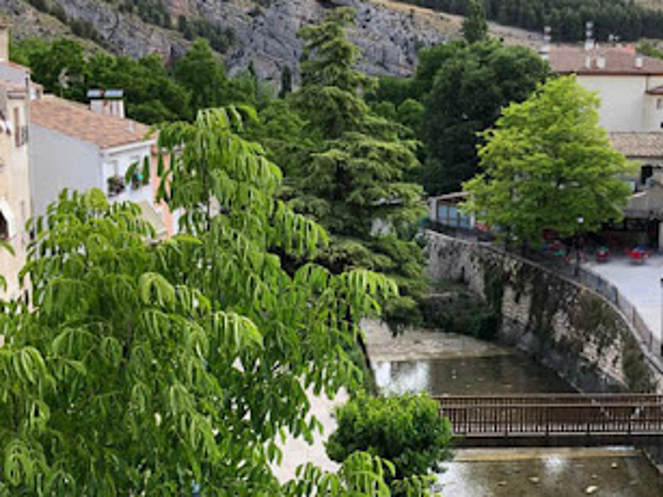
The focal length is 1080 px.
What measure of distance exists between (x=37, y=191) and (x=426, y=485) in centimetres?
2401

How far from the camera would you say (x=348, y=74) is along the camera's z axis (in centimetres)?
3015

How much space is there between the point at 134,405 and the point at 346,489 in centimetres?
128

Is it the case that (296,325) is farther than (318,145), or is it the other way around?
(318,145)

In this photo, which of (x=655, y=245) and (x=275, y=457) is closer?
(x=275, y=457)

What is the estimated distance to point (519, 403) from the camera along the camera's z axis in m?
22.8

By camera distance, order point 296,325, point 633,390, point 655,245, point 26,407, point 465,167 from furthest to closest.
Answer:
point 465,167 > point 655,245 > point 633,390 > point 296,325 > point 26,407

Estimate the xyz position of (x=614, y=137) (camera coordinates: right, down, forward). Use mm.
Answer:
(15211, -5989, 57904)

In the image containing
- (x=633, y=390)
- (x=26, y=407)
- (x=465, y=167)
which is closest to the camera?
(x=26, y=407)

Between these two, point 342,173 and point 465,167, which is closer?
point 342,173

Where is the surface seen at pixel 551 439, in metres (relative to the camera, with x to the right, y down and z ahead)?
(4.60, 3.99, 22.21)

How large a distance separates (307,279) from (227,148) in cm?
78

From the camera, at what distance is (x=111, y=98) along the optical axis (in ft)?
129

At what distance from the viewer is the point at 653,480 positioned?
981 inches

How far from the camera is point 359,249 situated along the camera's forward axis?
1126 inches

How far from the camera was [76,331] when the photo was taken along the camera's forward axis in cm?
485

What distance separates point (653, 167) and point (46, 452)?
53366mm

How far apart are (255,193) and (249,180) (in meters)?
0.10

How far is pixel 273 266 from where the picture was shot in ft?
18.2

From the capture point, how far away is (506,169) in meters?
43.1

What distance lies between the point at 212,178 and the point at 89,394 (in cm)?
123

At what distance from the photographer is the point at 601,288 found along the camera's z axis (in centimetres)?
3633

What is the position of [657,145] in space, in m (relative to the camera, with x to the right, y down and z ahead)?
(16.93, -5.35, 55.73)
